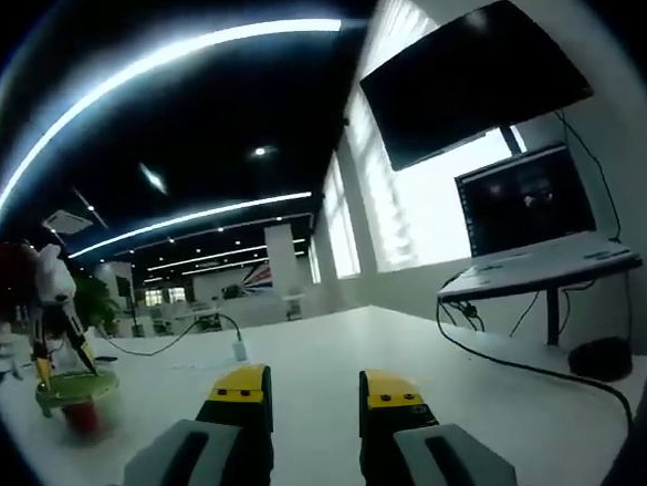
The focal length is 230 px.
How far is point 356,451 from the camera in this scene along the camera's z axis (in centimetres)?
15.1

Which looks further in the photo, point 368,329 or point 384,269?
point 384,269

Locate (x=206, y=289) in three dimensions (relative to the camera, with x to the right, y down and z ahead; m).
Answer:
(-2.696, 1.028, 4.825)

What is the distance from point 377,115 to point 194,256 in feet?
18.28

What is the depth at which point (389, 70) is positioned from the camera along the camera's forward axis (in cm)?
55.6

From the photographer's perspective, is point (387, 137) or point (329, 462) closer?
point (329, 462)

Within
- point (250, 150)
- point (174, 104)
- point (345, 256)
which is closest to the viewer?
point (174, 104)

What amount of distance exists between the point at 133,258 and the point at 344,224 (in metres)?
5.46

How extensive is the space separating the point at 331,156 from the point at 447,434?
12.297 feet

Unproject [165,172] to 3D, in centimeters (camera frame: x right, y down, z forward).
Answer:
(-236.5, -111.1, 282.4)

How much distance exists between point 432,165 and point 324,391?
1.26 metres

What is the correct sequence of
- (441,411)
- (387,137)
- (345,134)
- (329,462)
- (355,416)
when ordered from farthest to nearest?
(345,134), (387,137), (355,416), (441,411), (329,462)

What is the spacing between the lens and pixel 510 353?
0.774 feet

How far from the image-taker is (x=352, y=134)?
2.37 metres

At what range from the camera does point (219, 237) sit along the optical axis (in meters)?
5.29

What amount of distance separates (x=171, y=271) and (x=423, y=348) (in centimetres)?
592.8

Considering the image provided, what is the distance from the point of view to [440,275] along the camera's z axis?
121.9 centimetres

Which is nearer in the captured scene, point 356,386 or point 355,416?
point 355,416

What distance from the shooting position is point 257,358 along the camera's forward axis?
53.7cm

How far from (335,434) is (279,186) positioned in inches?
165.71

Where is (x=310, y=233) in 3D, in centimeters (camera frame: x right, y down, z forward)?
(-32.3, -24.5, 574.0)

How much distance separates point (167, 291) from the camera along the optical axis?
4644 mm

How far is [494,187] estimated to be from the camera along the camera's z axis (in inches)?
18.09
